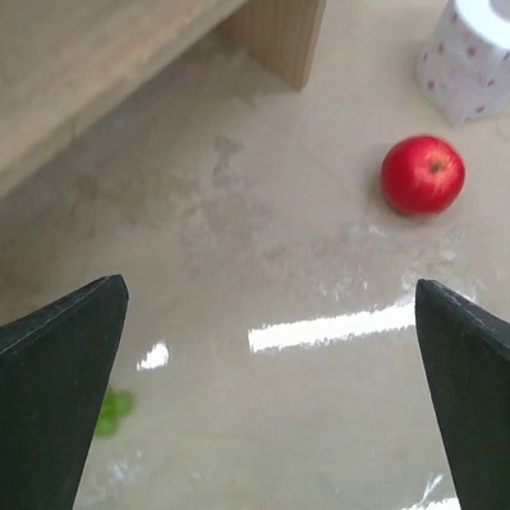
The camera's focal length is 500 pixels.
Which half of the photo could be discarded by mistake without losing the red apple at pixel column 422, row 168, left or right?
left

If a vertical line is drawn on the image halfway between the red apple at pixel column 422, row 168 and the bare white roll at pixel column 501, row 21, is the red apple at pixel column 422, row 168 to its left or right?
left

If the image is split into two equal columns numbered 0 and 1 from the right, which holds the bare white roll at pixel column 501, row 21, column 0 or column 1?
column 0

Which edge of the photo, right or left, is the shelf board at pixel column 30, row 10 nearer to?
left

